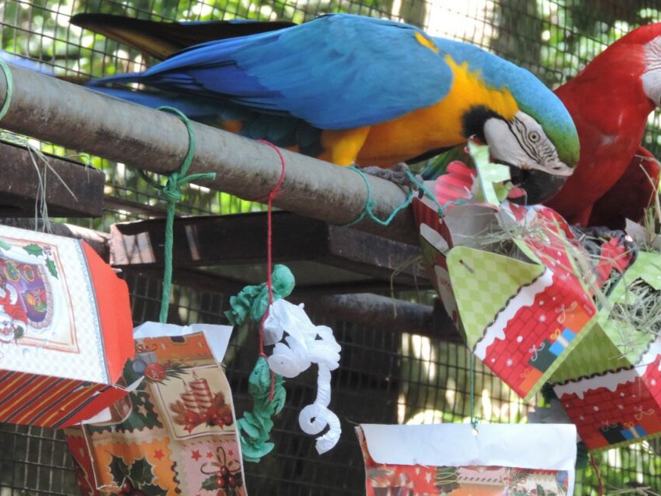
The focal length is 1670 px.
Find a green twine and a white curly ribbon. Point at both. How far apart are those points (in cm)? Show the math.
Green twine: pixel (172, 202), depth ≈ 210.9 cm
White curly ribbon: pixel (300, 357), depth ≈ 196.4 cm
Gap across the image ≈ 24.8 cm
Depth gap = 210.9 − 196.4 = 14.5 cm
Distance = √(gap across the image² + depth gap²) = √(24.8² + 14.5²) = 28.7 cm
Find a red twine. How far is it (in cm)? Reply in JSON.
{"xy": [269, 250], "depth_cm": 214.3}
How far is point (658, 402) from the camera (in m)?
2.370
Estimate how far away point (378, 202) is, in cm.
236.5
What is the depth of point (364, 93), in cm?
275.0
